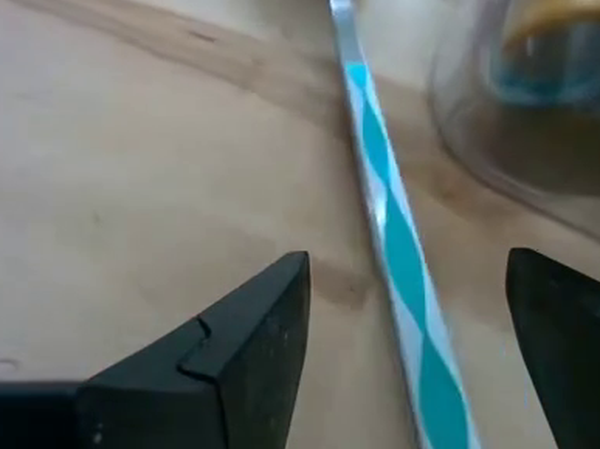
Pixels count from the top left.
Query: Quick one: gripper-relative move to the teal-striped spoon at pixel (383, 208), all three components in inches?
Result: 0.3 inches to the left, then 0.3 inches up, then 0.8 inches forward
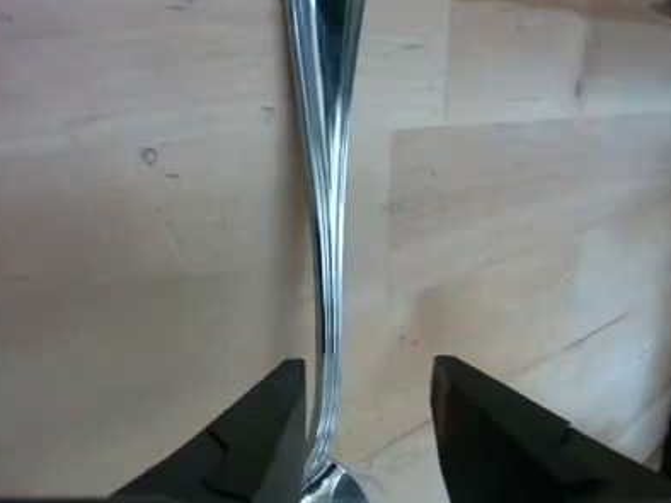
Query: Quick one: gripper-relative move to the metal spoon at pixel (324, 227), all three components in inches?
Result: 0.4 inches to the left, then 1.0 inches up, then 0.7 inches forward
